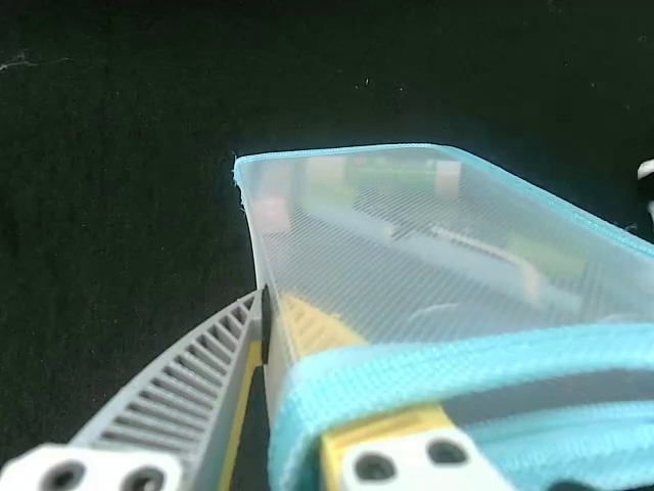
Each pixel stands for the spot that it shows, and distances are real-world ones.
[INFO] point-to-point distance the point at (320, 55)–the point at (110, 346): 0.25 m
[INFO] the point at (79, 398) vs the point at (320, 55) nearer camera: the point at (79, 398)
[INFO] the point at (220, 220) depth (from camera): 0.32 m
[INFO] estimated depth of the point at (48, 94): 0.35 m
[INFO] spatial distance the point at (262, 76) to the point at (220, 220): 0.11 m
[INFO] the point at (110, 346) depth from viewpoint: 0.30 m
[INFO] the point at (262, 76) distance to camera: 0.35 m
